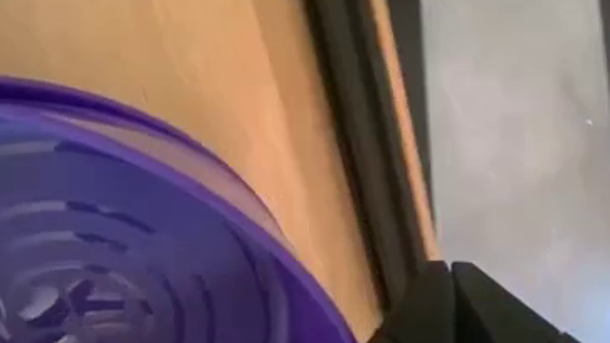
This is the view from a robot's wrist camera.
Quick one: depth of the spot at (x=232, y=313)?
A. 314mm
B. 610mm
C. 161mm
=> C
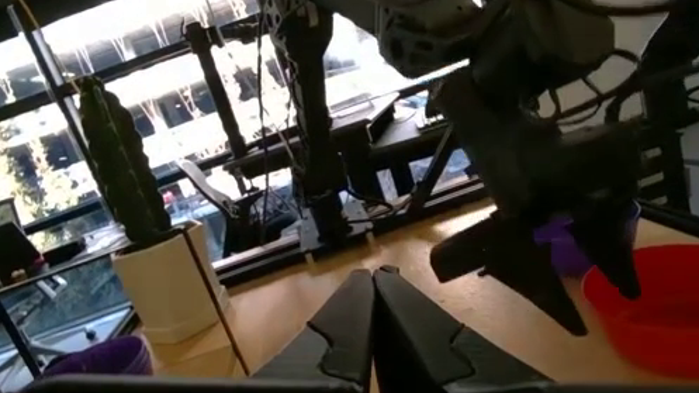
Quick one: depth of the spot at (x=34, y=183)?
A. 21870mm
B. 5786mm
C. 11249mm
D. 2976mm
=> D
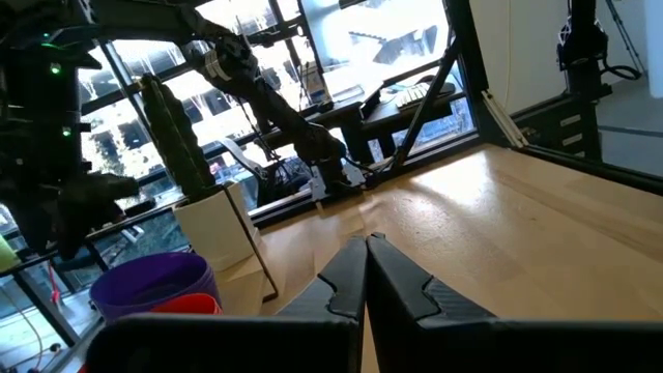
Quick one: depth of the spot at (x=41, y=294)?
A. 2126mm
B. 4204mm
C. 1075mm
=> A
